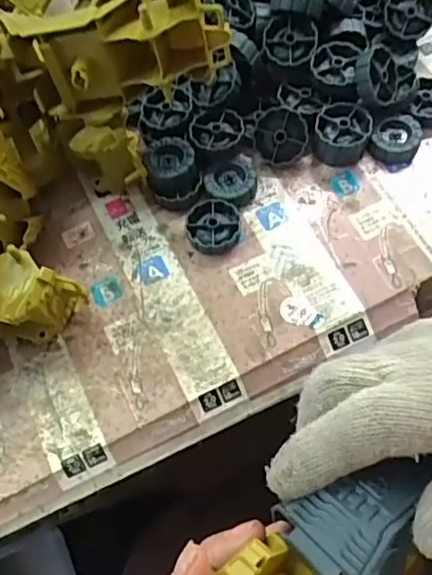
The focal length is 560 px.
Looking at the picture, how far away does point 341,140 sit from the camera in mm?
416

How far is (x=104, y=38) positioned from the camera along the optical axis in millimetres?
359

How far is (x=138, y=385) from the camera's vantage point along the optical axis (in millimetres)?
363

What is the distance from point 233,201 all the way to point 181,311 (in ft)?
0.296

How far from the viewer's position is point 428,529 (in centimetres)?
21.0

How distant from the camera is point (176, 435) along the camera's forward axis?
355 millimetres

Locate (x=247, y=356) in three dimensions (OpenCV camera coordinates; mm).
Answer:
(21, 46, 369)

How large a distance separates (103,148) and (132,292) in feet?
0.326

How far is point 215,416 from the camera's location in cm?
36.2

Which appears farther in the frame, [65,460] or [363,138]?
[363,138]

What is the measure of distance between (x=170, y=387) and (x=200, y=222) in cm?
12.3

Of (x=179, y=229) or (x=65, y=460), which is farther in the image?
(x=179, y=229)

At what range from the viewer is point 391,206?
41.4cm

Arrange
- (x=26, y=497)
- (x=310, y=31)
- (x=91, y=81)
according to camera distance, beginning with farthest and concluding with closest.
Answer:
(x=310, y=31) > (x=91, y=81) > (x=26, y=497)

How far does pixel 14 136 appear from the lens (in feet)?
1.324

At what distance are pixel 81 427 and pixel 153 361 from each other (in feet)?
0.206

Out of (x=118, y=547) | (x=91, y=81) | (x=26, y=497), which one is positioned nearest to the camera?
(x=26, y=497)

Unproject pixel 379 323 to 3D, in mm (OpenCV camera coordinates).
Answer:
(110, 25, 381)

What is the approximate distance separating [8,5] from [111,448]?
0.364m

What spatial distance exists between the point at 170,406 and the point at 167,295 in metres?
0.080

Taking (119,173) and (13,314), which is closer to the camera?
(13,314)

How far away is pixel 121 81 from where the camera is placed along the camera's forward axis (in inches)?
15.08

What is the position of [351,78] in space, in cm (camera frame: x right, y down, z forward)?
(9.5, -14.6, 42.1)
